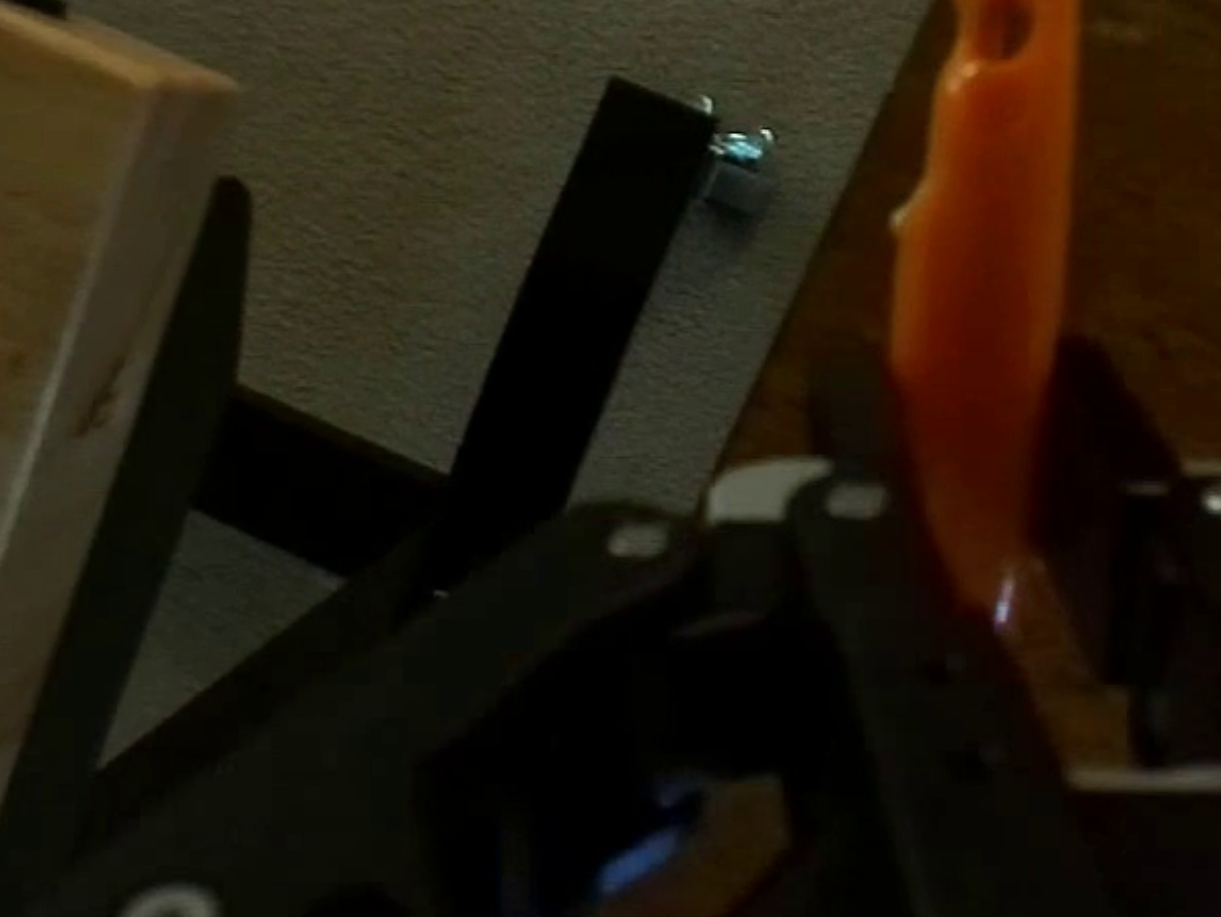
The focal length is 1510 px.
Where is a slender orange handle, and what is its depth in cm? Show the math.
Location: (981, 225)
Endpoints: (896, 257), (1065, 267)
Span in pixels = √((1065 - 896)² + (267 - 257)²) = 169 px
Real span ≈ 1.7 cm
Distance = focal length × real span / span in pixels = 1510 × 1.7 / 169 = 15.2 cm
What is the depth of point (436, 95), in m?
0.976
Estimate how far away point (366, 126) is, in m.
0.984
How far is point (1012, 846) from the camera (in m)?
0.079
